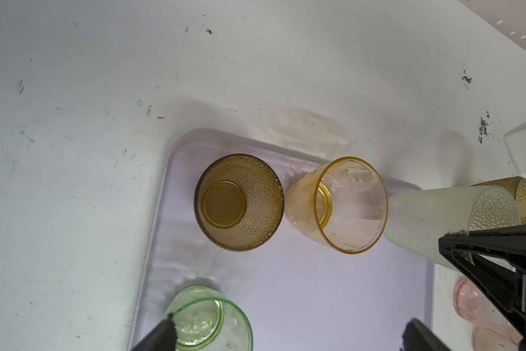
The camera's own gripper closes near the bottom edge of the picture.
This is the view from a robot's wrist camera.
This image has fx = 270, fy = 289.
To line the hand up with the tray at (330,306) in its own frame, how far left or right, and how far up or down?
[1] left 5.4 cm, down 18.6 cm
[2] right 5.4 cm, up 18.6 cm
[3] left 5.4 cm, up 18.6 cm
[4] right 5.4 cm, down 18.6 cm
4
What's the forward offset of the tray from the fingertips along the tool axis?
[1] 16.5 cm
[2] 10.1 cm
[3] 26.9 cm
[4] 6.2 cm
1
